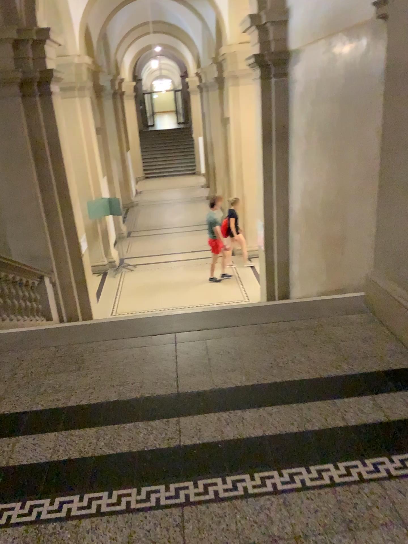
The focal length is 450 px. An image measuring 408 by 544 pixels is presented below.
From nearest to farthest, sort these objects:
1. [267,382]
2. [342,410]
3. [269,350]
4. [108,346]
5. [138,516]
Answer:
[138,516], [342,410], [267,382], [269,350], [108,346]

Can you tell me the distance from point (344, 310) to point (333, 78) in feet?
7.48

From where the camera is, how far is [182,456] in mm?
2043

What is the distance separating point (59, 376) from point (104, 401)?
43cm

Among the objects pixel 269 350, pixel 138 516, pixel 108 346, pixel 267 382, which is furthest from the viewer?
pixel 108 346

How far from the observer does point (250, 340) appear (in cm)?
299

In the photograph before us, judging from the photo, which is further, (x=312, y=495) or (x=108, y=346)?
(x=108, y=346)

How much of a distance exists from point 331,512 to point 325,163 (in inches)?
139

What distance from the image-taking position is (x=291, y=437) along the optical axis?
210 centimetres

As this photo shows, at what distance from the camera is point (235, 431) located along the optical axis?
7.11 ft

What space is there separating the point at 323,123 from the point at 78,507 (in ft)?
13.0

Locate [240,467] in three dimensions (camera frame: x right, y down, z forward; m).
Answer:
(0.16, 0.87, 1.95)

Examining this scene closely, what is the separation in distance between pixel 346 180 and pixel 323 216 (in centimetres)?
51

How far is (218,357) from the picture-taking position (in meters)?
2.83

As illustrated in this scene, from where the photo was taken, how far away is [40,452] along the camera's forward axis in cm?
214

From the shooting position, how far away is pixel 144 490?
188 cm

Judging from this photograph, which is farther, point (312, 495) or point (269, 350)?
point (269, 350)

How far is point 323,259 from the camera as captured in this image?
16.2ft

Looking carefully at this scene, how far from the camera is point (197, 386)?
2547 mm

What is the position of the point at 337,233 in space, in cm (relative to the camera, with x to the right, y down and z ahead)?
(138, -33, 463)

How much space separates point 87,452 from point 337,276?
3372 mm

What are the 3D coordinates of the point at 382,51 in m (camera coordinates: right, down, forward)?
(1.44, -1.73, 3.64)

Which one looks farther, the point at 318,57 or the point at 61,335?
the point at 318,57
